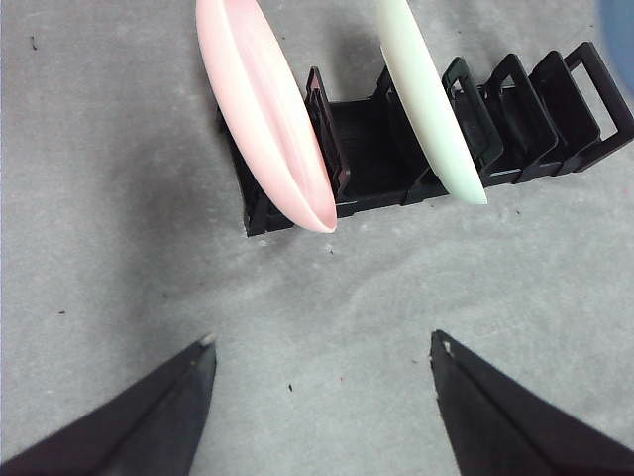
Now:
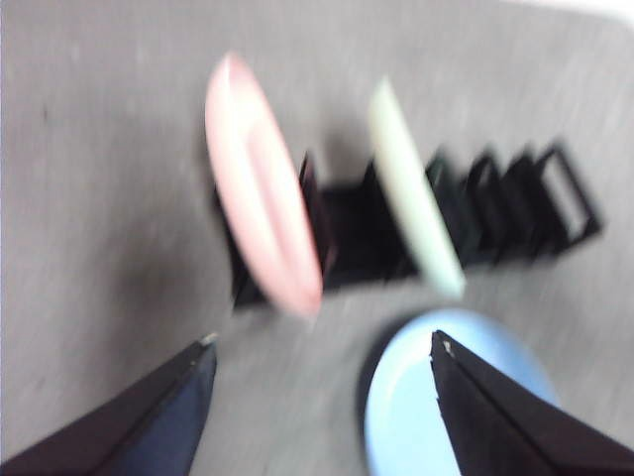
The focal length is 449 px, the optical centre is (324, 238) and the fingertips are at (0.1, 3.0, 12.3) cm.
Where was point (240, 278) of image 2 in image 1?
[251, 203]
